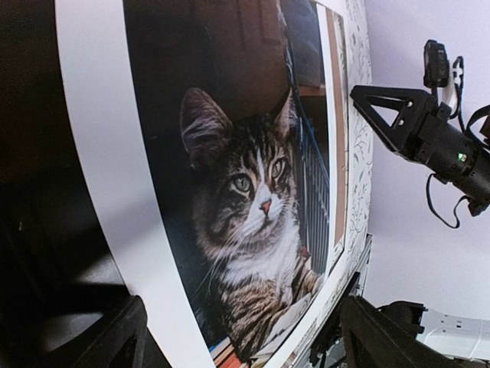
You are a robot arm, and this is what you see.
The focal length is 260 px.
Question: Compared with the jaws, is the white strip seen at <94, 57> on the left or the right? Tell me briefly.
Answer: Left, no doubt.

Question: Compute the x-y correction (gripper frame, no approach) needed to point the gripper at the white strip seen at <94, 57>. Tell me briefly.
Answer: It's 0.049m left and 0.094m up.

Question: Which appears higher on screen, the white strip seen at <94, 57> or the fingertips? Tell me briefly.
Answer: In the camera image, the white strip seen at <94, 57> appears higher than the fingertips.

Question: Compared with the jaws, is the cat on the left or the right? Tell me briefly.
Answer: Right, no doubt.

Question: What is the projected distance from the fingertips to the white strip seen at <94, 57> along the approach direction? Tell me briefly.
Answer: Around 0.018m forward.

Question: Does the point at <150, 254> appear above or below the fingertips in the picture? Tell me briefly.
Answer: The point at <150, 254> appears above the fingertips in the picture.

